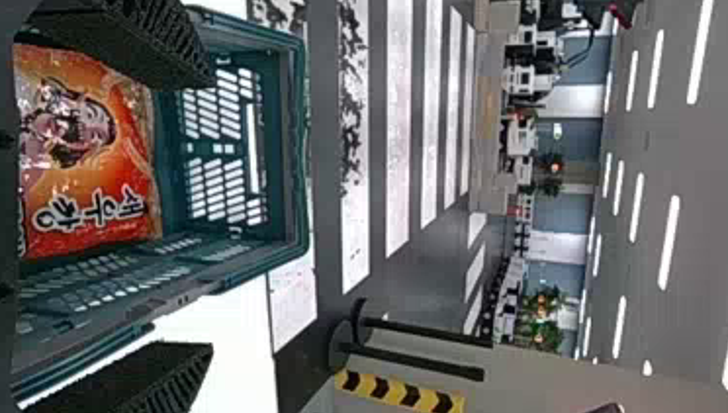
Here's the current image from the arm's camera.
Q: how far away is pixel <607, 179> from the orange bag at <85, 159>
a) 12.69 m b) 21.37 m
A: a)
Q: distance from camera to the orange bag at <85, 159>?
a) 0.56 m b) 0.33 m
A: b)
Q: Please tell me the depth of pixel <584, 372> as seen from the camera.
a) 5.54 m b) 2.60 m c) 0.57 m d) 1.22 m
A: b)
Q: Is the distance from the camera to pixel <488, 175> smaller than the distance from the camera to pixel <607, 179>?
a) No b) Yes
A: b)
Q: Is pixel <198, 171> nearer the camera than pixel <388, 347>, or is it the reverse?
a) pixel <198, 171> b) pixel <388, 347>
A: a)
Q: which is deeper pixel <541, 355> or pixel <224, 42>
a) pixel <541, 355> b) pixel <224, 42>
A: a)
